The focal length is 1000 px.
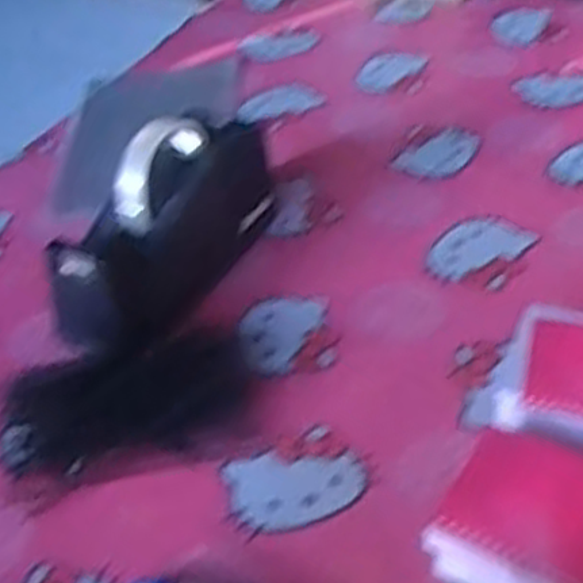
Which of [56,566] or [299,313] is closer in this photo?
[56,566]

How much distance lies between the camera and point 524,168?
872 mm

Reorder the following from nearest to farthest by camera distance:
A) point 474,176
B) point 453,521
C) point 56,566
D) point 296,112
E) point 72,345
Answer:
point 453,521, point 56,566, point 72,345, point 474,176, point 296,112

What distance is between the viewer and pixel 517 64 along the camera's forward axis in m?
1.016

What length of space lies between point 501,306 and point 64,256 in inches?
12.27

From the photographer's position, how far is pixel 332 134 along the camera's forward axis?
94.5 cm

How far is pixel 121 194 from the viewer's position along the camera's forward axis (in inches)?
28.54

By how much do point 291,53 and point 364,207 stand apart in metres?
0.330

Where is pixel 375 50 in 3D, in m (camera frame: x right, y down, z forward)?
(0.091, -0.262, 1.071)

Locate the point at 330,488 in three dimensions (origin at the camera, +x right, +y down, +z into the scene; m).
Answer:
(0.024, 0.119, 0.622)

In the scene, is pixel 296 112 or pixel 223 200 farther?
pixel 296 112

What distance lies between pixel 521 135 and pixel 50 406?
1.618 feet

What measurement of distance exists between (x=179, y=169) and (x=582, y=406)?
34.8 cm

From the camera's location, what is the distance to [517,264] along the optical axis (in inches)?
30.01

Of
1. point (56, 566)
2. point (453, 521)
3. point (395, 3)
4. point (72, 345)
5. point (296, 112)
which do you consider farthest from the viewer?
point (395, 3)

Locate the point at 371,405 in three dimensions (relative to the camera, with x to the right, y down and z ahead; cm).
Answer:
(5.3, 7.5, 67.2)

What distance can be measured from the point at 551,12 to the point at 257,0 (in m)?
0.365

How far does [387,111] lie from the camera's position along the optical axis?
965 mm

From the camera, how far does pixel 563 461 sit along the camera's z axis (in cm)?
52.9

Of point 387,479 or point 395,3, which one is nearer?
point 387,479

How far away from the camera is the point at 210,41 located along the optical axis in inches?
45.62

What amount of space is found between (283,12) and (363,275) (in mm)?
534

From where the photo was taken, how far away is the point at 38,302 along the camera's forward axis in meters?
0.789
